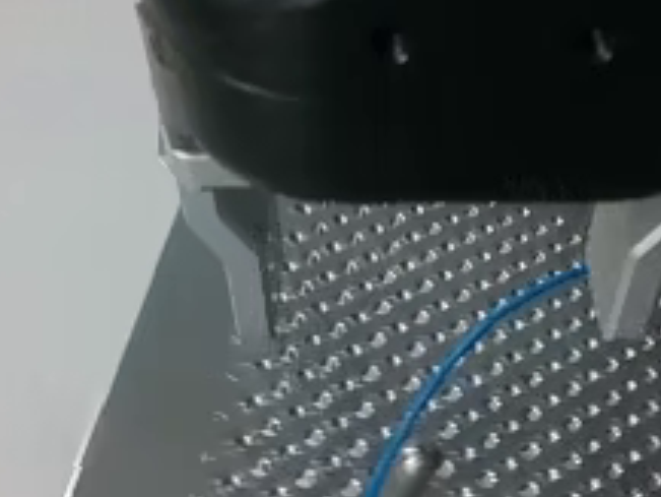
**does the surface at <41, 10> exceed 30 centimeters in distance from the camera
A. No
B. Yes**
B

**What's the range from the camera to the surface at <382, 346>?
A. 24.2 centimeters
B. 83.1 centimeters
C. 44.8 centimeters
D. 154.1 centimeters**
C

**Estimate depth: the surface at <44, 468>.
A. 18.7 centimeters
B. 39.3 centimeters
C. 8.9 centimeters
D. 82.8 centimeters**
B

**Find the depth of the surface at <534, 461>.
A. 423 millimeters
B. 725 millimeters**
A

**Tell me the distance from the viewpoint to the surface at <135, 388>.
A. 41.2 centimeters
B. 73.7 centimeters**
A

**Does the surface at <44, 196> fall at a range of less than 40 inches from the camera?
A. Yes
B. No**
A

